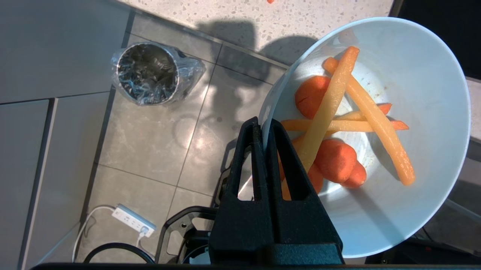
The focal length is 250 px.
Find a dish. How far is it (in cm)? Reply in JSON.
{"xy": [424, 68], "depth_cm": 13.8}
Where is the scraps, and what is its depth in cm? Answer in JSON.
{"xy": [338, 124], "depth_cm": 15.2}
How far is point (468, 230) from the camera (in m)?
1.112
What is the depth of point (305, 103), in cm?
15.8
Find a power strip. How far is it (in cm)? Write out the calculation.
Location: (133, 222)
Edges: (115, 209), (153, 232)
Size in pixels = √((153 - 115)² + (232 - 209)²) = 44 px
True size ≈ 20.7 cm
Distance from the camera = focal length × true size / size in pixels = 250 × 20.7 / 44 = 117.6 cm
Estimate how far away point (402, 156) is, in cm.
14.8
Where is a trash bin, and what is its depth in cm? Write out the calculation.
Location: (147, 73)
Edges: (157, 42), (160, 104)
Size in pixels = √((160 - 157)² + (104 - 42)²) = 62 px
True size ≈ 18.7 cm
Distance from the camera = focal length × true size / size in pixels = 250 × 18.7 / 62 = 75.4 cm
